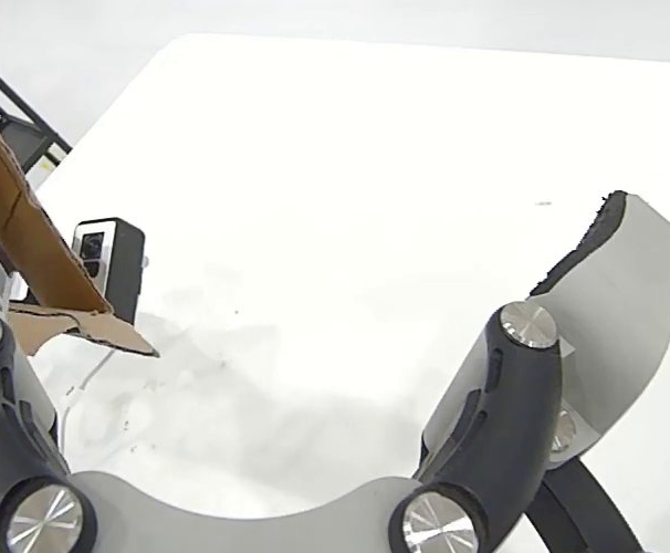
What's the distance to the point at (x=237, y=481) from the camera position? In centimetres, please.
37.9

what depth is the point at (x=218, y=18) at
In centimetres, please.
204.6

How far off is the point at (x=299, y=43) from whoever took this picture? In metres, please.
0.598

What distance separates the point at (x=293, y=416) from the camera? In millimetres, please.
387

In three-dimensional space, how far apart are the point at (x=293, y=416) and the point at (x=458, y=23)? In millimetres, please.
1473

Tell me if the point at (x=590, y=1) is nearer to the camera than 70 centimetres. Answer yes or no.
No

